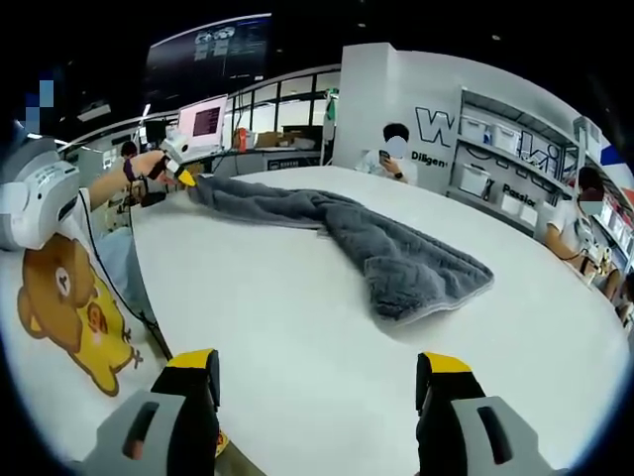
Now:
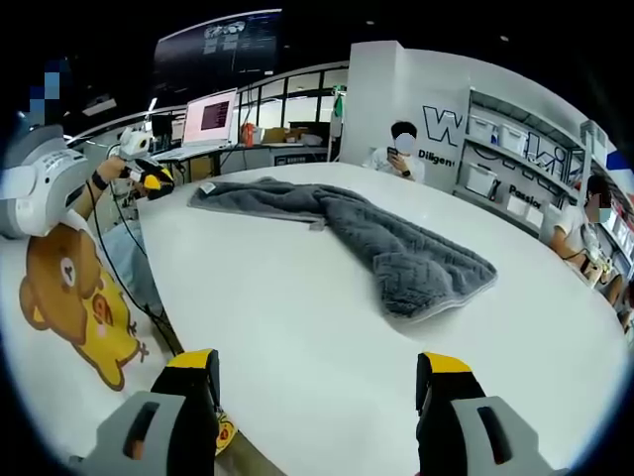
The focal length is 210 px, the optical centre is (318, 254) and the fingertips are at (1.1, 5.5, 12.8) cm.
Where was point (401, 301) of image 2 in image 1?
[389, 303]
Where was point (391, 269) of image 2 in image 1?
[381, 272]
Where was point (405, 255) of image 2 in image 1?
[396, 258]
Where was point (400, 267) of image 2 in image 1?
[390, 270]
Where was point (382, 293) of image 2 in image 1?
[371, 295]
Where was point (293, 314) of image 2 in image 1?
[285, 318]
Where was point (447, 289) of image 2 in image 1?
[437, 292]
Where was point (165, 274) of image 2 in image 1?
[157, 279]
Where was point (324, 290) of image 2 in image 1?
[316, 293]
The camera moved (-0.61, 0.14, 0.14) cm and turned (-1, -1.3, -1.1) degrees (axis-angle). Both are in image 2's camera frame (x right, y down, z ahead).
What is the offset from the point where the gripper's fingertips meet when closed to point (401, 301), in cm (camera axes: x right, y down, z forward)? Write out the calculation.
Same point in image 1: (389, 303)
Lens distortion: small
Without the rotation = (389, 303) rotated by (1, 1.3, 1.1) degrees = (393, 301)
Disparity in x = 393 − 401 = -8 px, too small to triangulate
Estimated depth ≈ 20.6 cm
Right of the camera ≈ 8.7 cm
Down from the camera ≈ 5.0 cm
From the fingertips = (right, down, depth) − fingertips = (8.7, 5.0, 20.6) − (1.1, 5.5, 12.8) = (7.6, -0.5, 7.8) cm
Between the fingers? no
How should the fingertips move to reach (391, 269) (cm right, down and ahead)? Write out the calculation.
Same point in image 1: (381, 272)
Lens distortion: small
Without the rotation = (381, 272) rotated by (1, 1.3, 1.1) degrees = (386, 270)
Disparity in x = 386 − 391 = -5 px, too small to triangulate
Estimated depth ≈ 24.1 cm
Right of the camera ≈ 8.8 cm
Down from the camera ≈ 1.8 cm
From the fingertips = (right, down, depth) − fingertips = (8.8, 1.8, 24.1) − (1.1, 5.5, 12.8) = (7.7, -3.7, 11.3) cm
Between the fingers? no
